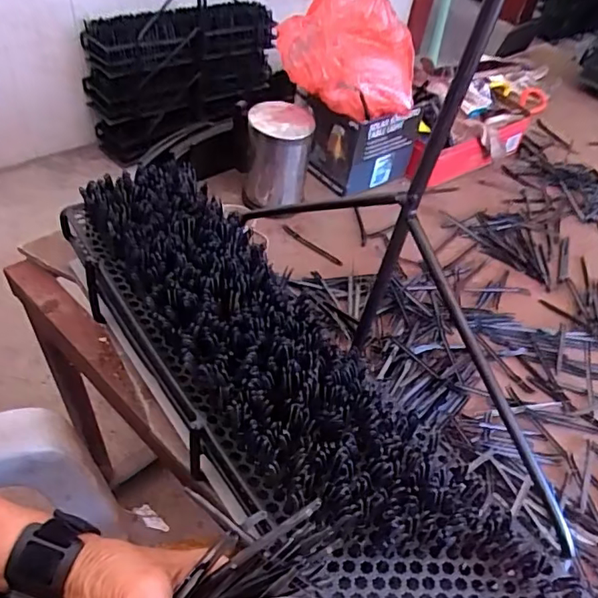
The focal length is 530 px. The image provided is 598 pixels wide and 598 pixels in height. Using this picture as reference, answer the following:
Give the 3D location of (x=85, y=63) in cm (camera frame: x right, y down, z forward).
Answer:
(-56.7, -60.2, 153.1)

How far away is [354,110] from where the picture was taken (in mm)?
701

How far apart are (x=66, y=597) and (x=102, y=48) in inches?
58.85

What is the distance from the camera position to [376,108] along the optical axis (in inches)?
28.57

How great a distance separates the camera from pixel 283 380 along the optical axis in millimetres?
367

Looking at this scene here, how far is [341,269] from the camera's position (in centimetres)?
68.3

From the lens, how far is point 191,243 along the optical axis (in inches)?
18.50

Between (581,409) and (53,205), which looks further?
(53,205)

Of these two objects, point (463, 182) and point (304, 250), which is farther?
point (463, 182)

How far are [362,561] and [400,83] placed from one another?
0.62m

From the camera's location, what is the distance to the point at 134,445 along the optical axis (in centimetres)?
104.7

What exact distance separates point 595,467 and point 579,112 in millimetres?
829

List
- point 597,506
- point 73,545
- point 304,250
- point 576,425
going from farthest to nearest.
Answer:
1. point 304,250
2. point 576,425
3. point 597,506
4. point 73,545

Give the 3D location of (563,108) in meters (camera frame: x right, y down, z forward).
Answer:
(0.516, -0.356, 1.106)

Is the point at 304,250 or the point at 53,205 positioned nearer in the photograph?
the point at 304,250

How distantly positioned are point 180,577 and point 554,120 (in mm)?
1080

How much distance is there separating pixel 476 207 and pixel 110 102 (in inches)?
46.89

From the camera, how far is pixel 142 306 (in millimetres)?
460

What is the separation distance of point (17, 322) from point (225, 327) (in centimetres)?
96.1

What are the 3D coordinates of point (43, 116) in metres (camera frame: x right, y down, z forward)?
(-0.707, -0.483, 1.568)

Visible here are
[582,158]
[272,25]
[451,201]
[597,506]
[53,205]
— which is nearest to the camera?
[597,506]

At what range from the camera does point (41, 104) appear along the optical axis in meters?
1.55

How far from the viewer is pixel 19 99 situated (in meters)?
1.52
